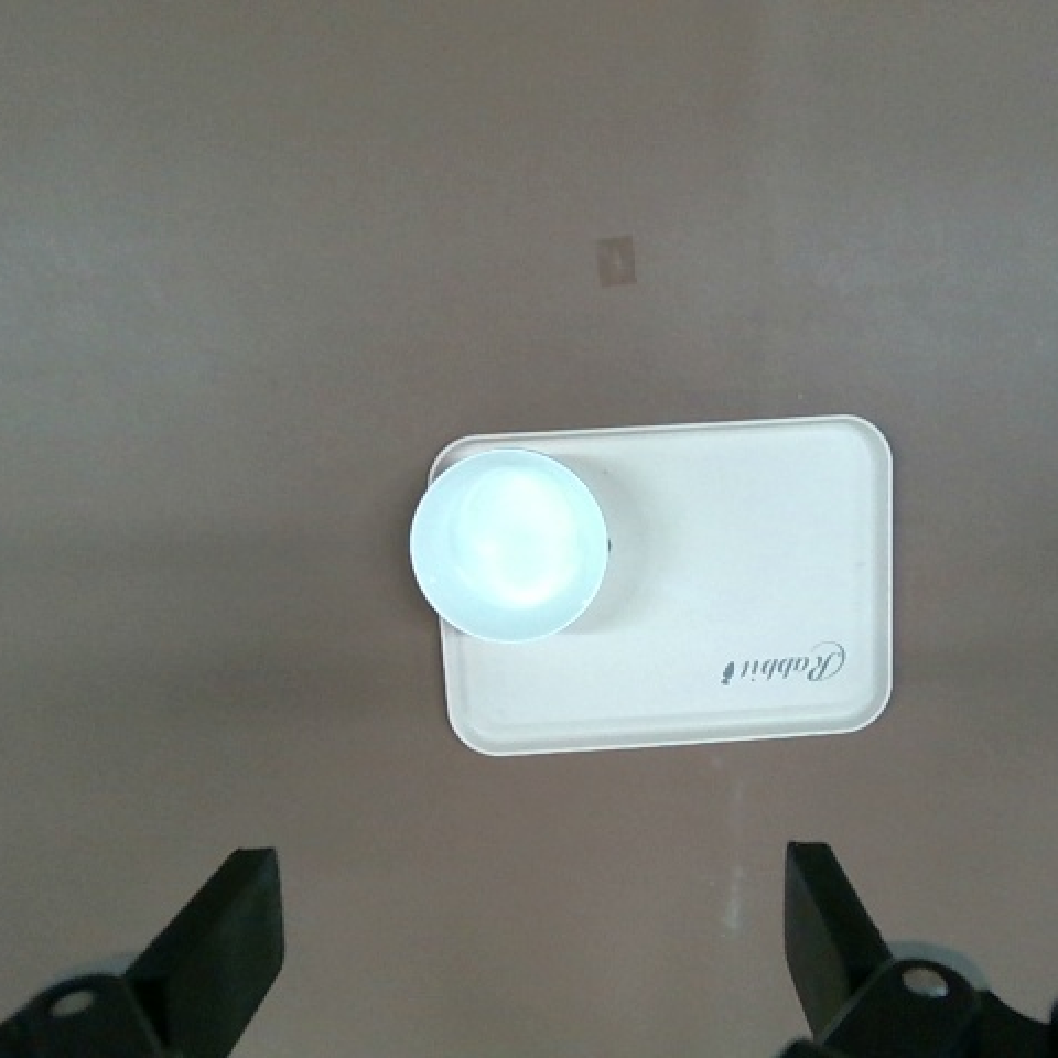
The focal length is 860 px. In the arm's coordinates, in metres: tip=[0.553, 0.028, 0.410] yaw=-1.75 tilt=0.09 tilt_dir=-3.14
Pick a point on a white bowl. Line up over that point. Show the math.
White bowl: pixel (512, 541)
Going straight down, the gripper lands at: (564, 530)
Offset right in the picture ~ -0.034 m
Offset up in the picture ~ -0.006 m
Picture right, in the arm's axes = (cos(yaw), sin(yaw)) = (cos(-1.75), sin(-1.75)) = (-0.178, -0.984)
Picture up, in the arm's axes = (-sin(yaw), cos(yaw)) = (0.984, -0.178)
Move = offset right * picture right + offset up * picture up = -0.034 * (-0.178, -0.984) + (-0.006) * (0.984, -0.178) = (0.000, 0.035) m
Target = tip + move = (0.553, 0.028) + (0.000, 0.035) = (0.553, 0.063) m
Length of the move = sqrt(0.000**2 + 0.035**2) = 0.035 m
Lined up before moving (within 0.02 m)? 0.035 >= 0.02, so no
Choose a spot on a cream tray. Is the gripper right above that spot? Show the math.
Cream tray: pixel (761, 549)
Going straight down, the gripper lands at: (564, 530)
Offset right in the picture ~ 0.131 m
Offset up in the picture ~ -0.021 m
Picture right, in the arm's axes = (cos(yaw), sin(yaw)) = (cos(-1.75), sin(-1.75)) = (-0.178, -0.984)
Picture up, in the arm's axes = (-sin(yaw), cos(yaw)) = (0.984, -0.178)
Move = offset right * picture right + offset up * picture up = 0.131 * (-0.178, -0.984) + (-0.021) * (0.984, -0.178) = (-0.044, -0.125) m
Target = tip + move = (0.553, 0.028) + (-0.044, -0.125) = (0.509, -0.097) m
Length of the move = sqrt((-0.044)**2 + (-0.125)**2) = 0.133 m
Lined up (within 0.02 m)? 0.133 >= 0.02, so no
